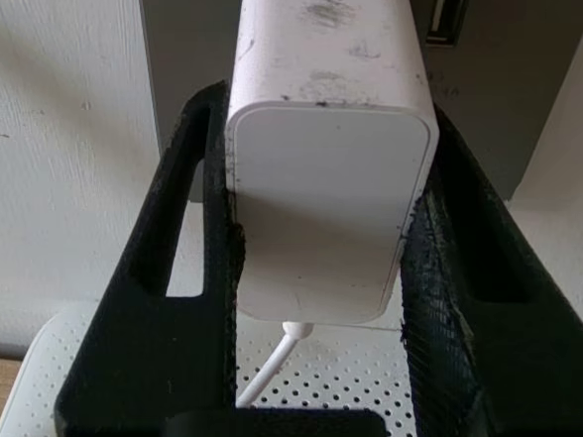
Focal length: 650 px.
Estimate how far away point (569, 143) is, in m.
0.179
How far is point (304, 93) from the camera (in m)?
0.092
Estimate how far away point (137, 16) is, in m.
0.161
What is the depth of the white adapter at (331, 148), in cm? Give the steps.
Physical size ≈ 3.1 cm
Opposite edges: (225, 148), (435, 148)
Apparent size = 435 - 225 = 210 px
Distance from the camera = focal length × physical size / apparent size = 650 × 3.1 / 210 = 9.6 cm
